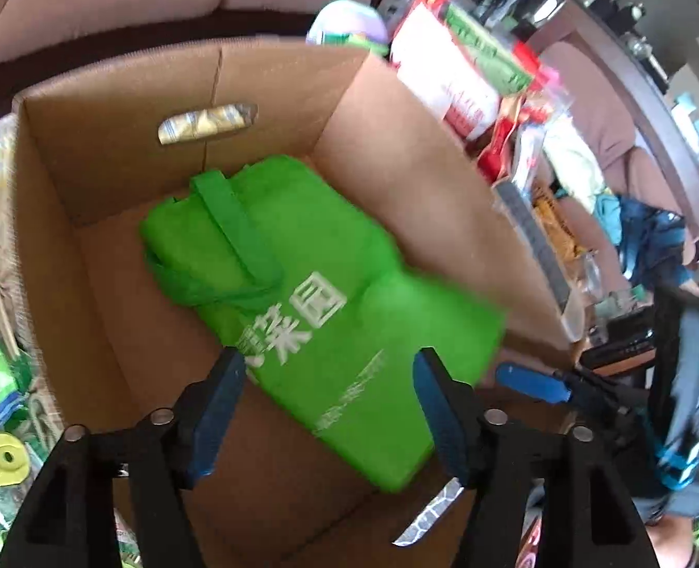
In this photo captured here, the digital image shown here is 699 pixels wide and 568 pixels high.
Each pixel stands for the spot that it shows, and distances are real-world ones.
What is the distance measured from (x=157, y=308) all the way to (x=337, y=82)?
25.2cm

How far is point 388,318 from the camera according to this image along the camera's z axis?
0.250 meters

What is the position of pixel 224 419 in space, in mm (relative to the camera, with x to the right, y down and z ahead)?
(-39, 44, 90)

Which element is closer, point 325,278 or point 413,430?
point 413,430

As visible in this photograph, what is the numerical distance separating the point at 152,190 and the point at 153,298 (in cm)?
9.7

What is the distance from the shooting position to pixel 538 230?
1.100 ft

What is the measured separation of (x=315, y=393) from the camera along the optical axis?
0.223m

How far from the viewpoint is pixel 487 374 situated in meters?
0.284

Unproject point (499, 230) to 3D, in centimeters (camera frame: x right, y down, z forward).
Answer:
(11.9, -4.1, 23.1)

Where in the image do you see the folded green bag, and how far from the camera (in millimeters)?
(310,302), 252 millimeters

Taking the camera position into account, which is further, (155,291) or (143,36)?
(143,36)

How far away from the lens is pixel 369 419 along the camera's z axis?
0.718ft

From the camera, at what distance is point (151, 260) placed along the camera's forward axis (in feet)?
0.747

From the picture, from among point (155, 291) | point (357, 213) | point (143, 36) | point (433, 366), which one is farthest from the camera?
point (143, 36)

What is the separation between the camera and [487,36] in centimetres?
33.8

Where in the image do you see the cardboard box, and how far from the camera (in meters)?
(87, 172), 0.165 meters

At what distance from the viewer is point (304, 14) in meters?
0.793

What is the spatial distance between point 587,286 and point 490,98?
1.036 feet

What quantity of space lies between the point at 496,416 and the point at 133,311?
251mm
